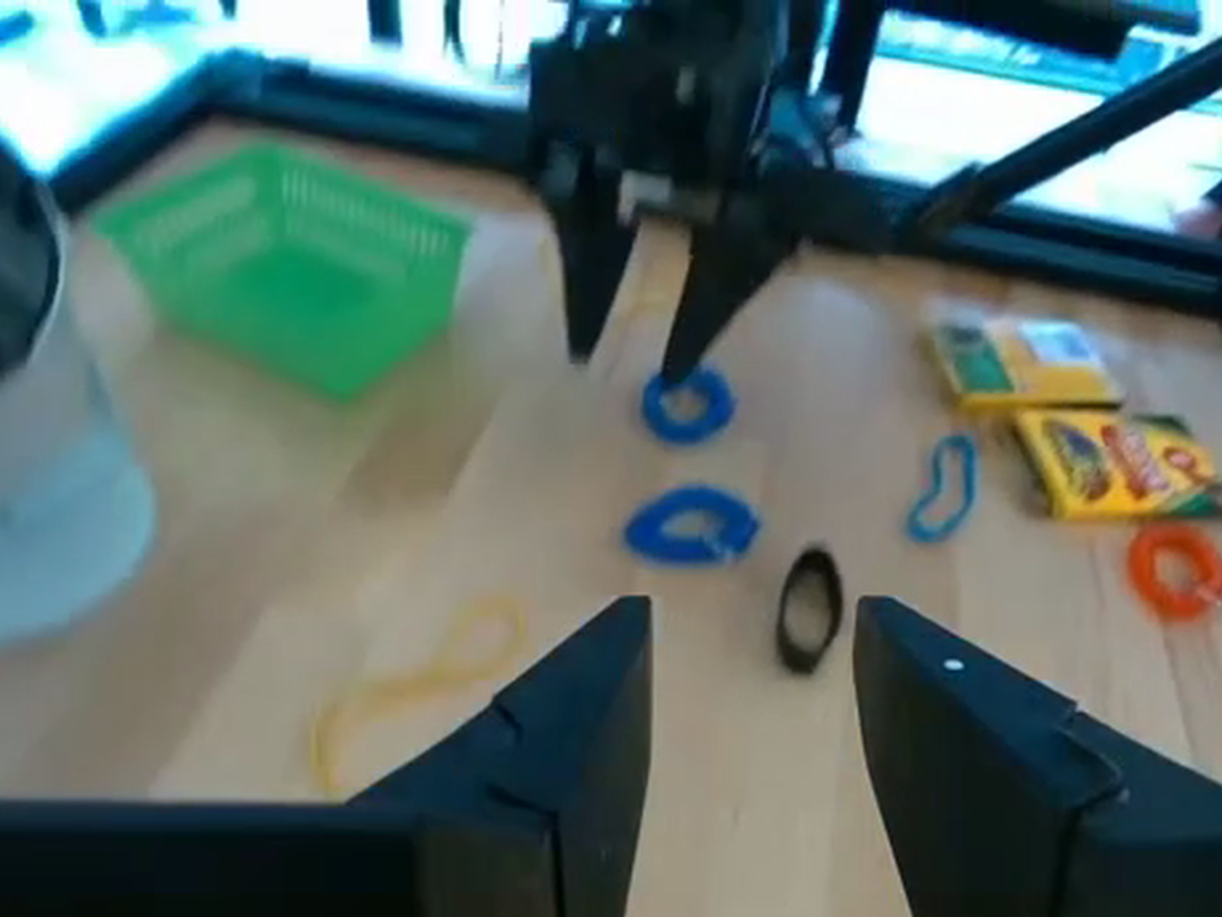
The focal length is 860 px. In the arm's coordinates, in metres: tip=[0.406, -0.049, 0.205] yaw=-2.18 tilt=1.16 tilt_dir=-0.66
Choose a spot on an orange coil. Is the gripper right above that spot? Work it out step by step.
Orange coil: at (1180, 602)
Spot straight below the gripper: below the image
Gap right in the image ≈ 0.248 m
Gap up in the image ≈ 0.181 m
Image right, in the arm's axes = (cos(yaw), sin(yaw)) = (cos(-2.18), sin(-2.18)) = (-0.572, -0.820)
Image up, in the arm's axes = (-sin(yaw), cos(yaw)) = (0.820, -0.572)
Move = gap right * image right + gap up * image up = 0.248 * (-0.572, -0.820) + 0.181 * (0.820, -0.572) = (0.007, -0.307) m
Goal = tip + move = (0.406, -0.049) + (0.007, -0.307) = (0.413, -0.356) m
Length of the move = sqrt(0.007^2 + (-0.307)^2) = 0.307 m
Lined up (within 0.02 m)? 0.307 >= 0.02, so no
